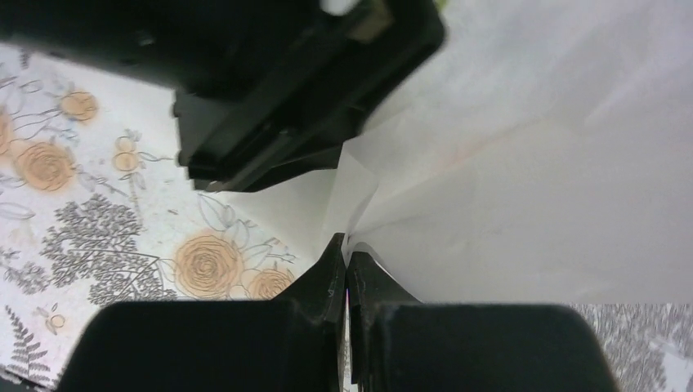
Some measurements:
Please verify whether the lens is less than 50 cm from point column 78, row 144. yep
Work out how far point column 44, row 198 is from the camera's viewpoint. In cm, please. 19.9 cm
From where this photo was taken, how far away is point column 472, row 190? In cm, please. 23.5 cm
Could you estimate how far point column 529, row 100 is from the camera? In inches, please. 9.2 in
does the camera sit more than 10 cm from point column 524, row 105 yep
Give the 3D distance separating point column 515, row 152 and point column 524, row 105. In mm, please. 31 mm
